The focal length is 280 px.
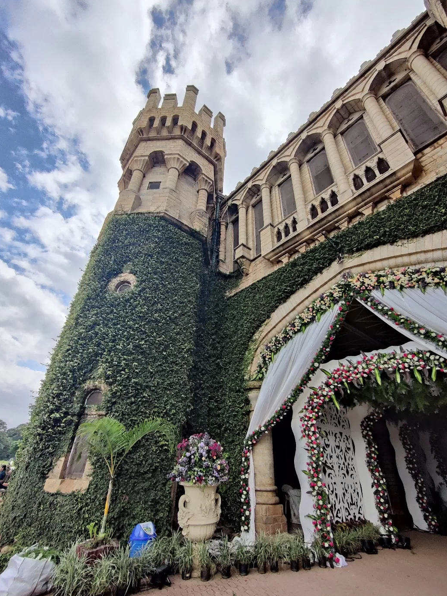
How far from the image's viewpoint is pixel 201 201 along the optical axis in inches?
420

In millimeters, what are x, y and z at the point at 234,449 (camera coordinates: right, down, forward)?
(267, 3564, 6688)

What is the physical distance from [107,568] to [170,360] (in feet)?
12.4

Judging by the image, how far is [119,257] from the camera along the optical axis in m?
8.02

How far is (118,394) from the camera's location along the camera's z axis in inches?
241

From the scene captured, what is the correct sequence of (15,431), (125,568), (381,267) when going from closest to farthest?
(125,568)
(381,267)
(15,431)

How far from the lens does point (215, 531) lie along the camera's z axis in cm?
612

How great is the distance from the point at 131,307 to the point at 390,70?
983 cm

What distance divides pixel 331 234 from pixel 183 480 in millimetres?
6253

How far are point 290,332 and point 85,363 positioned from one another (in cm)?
473

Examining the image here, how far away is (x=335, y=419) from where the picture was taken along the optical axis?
21.5 feet

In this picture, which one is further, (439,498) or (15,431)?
(15,431)

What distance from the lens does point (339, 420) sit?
6.66 meters

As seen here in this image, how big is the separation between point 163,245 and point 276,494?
22.9 ft

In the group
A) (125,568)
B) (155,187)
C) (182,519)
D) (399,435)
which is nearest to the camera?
(125,568)

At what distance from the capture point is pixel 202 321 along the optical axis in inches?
336

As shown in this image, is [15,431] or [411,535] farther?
[15,431]

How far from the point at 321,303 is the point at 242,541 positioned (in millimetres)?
4750

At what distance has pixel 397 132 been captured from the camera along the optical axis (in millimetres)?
6319

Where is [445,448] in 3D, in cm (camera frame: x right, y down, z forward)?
(647, 436, 822)

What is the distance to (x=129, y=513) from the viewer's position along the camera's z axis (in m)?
5.27

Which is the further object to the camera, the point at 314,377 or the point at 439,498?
the point at 439,498

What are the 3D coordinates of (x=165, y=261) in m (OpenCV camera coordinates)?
(-1.71, -1.09, 8.13)
